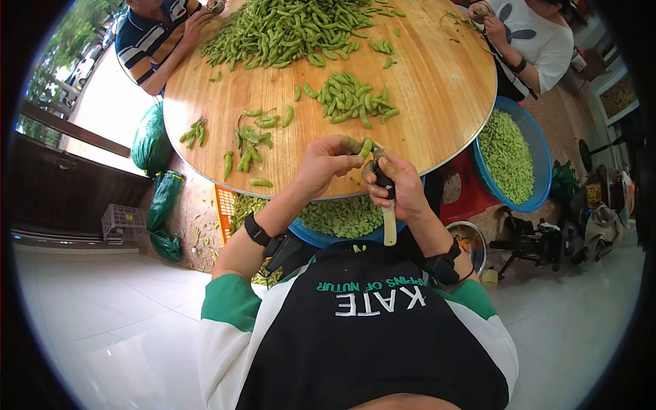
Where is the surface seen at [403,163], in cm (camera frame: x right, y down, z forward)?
(11.4, -5.4, 31.4)

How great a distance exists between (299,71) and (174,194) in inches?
55.91

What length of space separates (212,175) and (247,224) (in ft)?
0.65

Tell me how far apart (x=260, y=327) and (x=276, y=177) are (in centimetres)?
29.5

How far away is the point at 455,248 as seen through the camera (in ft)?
1.06

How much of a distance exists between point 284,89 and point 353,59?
0.618 feet

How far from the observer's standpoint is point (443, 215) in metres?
0.96

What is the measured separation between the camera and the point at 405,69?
423mm

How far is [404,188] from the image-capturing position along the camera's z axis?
29.7 centimetres

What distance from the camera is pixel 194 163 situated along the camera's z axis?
0.44m

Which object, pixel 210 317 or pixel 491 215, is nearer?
pixel 210 317

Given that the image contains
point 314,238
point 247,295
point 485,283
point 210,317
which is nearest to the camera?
point 210,317

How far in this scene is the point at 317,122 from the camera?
424mm

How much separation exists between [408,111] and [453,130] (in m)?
0.11

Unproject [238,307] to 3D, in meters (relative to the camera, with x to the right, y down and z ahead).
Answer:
(-0.121, 0.143, 0.228)

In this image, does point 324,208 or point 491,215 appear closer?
point 324,208

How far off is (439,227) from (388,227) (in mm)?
90

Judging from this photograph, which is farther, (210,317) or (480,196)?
(480,196)

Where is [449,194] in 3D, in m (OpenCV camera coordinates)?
(0.707, -0.023, 1.118)

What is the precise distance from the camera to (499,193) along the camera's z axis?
497 millimetres

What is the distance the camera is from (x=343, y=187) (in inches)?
15.63

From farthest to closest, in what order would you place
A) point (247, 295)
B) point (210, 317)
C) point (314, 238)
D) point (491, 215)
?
point (491, 215) → point (314, 238) → point (247, 295) → point (210, 317)

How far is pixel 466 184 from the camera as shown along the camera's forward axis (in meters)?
0.69
